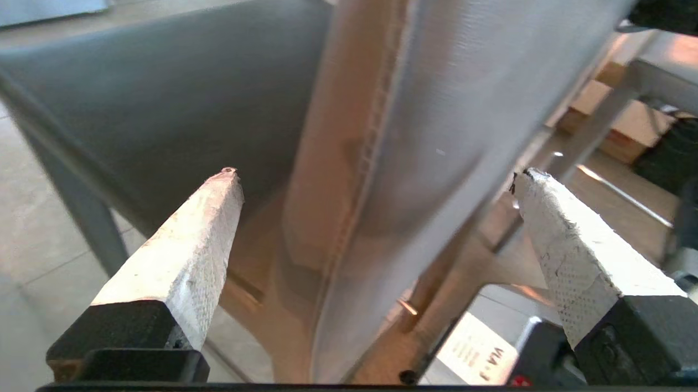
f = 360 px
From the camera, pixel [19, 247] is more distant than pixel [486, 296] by 15.6 cm.
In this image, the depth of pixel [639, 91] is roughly 59.3 cm.
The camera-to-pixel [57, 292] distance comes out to 73.3 cm.
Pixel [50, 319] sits 69.3 cm from the camera.
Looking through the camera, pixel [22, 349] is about 64.4 cm away.
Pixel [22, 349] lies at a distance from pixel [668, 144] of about 183.7 cm.
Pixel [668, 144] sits 121.8 cm from the camera.
